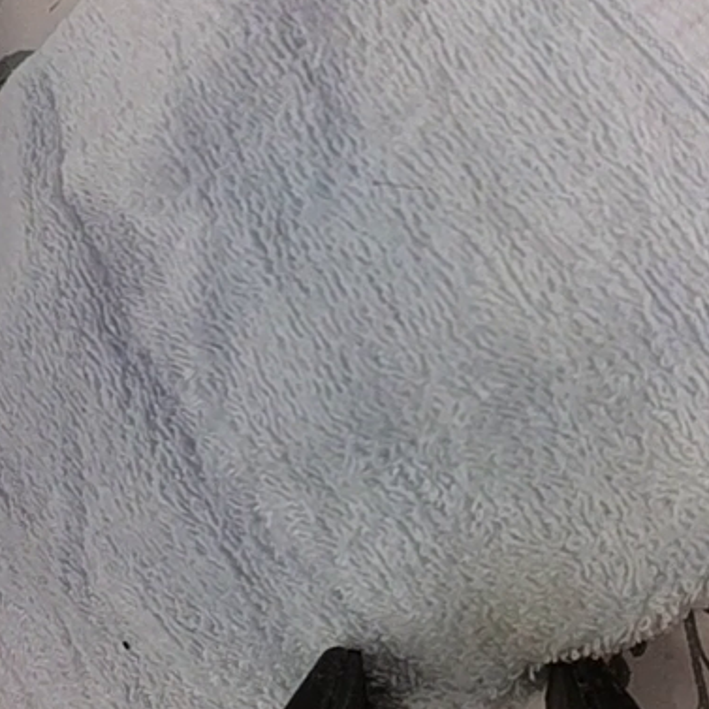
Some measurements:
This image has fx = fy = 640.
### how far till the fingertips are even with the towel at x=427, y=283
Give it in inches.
1.0 inches in the pointing direction.

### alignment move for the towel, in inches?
Needs 0.2 inches to the left and 2.2 inches up to point at the towel.

